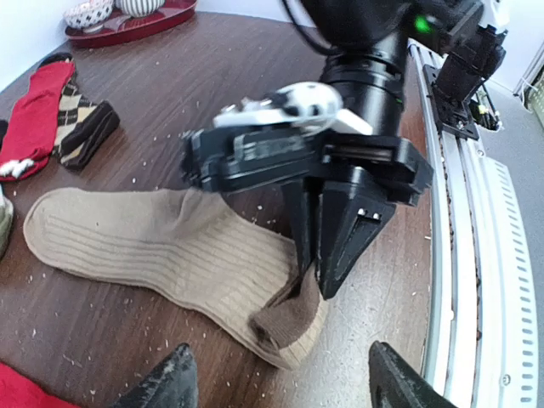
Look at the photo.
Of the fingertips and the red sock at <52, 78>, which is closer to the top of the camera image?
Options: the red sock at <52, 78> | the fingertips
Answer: the red sock at <52, 78>
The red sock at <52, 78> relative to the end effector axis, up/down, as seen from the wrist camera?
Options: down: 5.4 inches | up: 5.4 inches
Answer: up: 5.4 inches
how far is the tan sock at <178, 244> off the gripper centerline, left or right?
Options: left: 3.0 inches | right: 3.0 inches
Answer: left: 3.0 inches
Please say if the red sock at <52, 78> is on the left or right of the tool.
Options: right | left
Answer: left
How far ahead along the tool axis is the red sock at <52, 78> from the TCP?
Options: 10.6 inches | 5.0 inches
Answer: 10.6 inches
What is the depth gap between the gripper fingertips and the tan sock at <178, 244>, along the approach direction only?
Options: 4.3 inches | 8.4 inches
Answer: 4.3 inches
